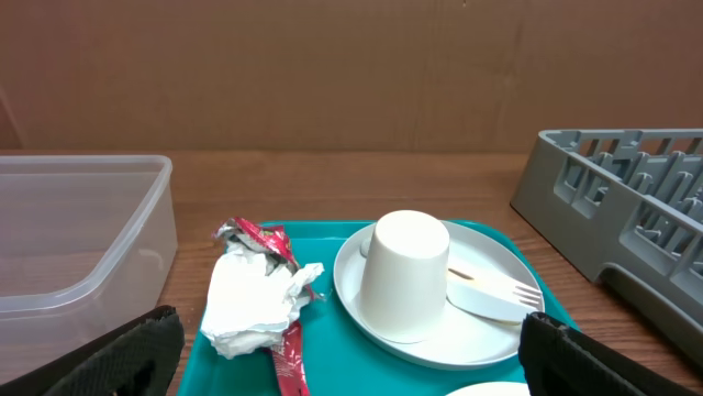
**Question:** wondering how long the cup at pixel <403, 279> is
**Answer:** That's around 10.2 centimeters.

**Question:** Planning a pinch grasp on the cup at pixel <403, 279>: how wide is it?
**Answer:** I'd say 6.3 centimeters.

